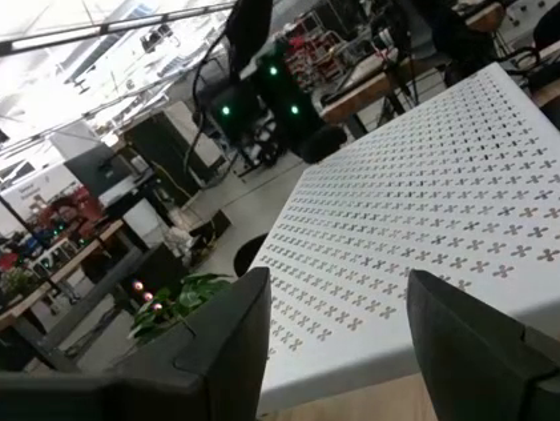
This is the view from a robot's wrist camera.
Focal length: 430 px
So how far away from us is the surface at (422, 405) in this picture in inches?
11.6 inches
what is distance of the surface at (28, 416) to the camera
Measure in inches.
1.4 inches
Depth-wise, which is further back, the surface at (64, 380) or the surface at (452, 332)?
the surface at (452, 332)
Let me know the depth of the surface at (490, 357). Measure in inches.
2.6 inches
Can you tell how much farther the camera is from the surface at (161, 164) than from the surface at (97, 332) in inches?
41.5 inches
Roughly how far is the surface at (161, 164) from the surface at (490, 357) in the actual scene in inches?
174.4 inches
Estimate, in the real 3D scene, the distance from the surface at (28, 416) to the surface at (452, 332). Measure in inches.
2.7 inches
